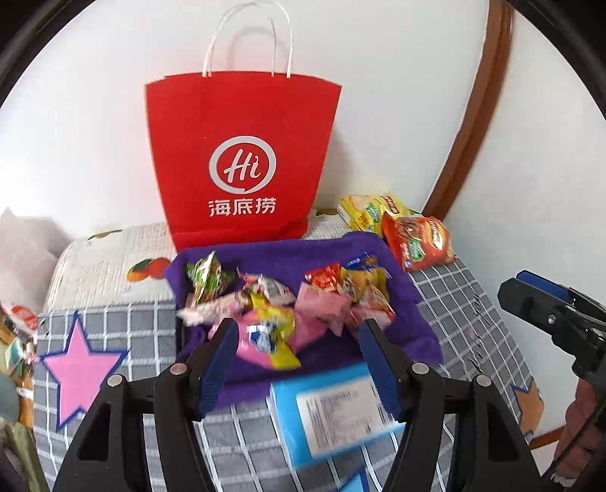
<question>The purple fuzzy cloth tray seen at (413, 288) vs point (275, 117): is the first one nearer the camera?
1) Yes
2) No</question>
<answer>2</answer>
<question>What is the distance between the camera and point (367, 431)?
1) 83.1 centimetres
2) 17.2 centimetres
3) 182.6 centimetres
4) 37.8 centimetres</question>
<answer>2</answer>
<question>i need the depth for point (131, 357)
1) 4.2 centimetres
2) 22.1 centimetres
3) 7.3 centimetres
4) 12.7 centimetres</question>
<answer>2</answer>
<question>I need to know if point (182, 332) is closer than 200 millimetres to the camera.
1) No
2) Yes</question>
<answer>1</answer>
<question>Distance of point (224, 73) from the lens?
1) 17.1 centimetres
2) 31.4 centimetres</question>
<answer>1</answer>
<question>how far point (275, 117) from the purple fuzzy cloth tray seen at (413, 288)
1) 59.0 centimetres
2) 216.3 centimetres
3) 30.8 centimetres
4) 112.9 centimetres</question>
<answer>3</answer>
